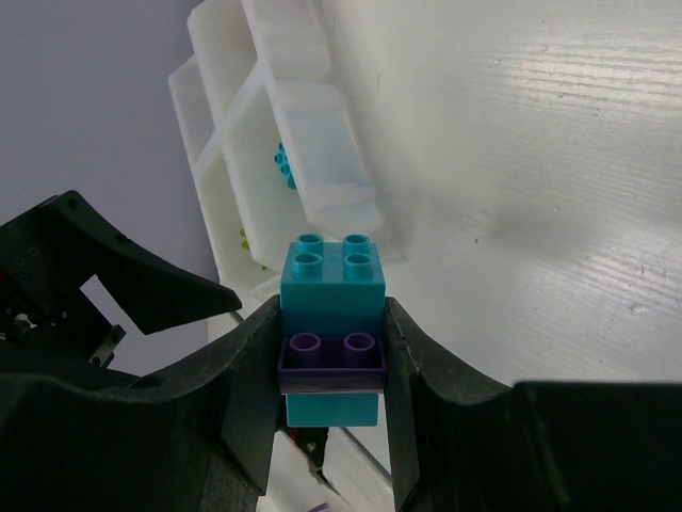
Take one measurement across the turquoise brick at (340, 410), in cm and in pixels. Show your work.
Real size ~ 3.0 cm
Edge pixels: (287, 410), (377, 410)
Size in pixels = 377 - 287 = 90 px
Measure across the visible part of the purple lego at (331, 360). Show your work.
Real size ~ 1.7 cm
Edge pixels: (331, 337), (331, 392)
Size in pixels = 392 - 337 = 55 px
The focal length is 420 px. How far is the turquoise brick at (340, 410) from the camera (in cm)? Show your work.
Depth = focal length * real size / size in pixels = 420 * 3.0 / 90 = 14.0 cm
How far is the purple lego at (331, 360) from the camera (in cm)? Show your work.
Depth = focal length * real size / size in pixels = 420 * 1.7 / 55 = 13.0 cm
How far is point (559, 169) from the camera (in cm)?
24.9
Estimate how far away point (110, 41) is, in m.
0.571
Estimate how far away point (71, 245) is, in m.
0.241
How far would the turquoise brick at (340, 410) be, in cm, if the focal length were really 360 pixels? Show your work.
Depth = focal length * real size / size in pixels = 360 * 3.0 / 90 = 12.0 cm
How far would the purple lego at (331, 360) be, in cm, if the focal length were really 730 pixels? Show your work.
Depth = focal length * real size / size in pixels = 730 * 1.7 / 55 = 22.6 cm
